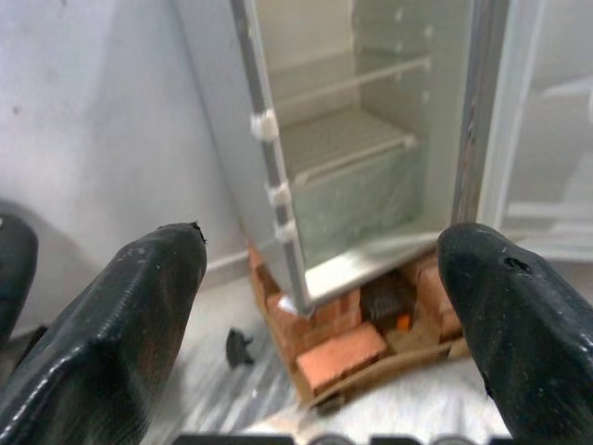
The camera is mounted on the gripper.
| distance camera to the point at x=520, y=336 | 0.07 meters. |
| the point at x=127, y=304 / the point at x=520, y=336 distance | 0.07 meters. |
| farthest of the point at x=258, y=308 and the point at x=502, y=203 | The point at x=258, y=308. |
| distant one of the point at x=274, y=399, the point at x=127, y=304 | The point at x=274, y=399. |
| estimated depth of the point at x=308, y=323 | 0.88 meters. |
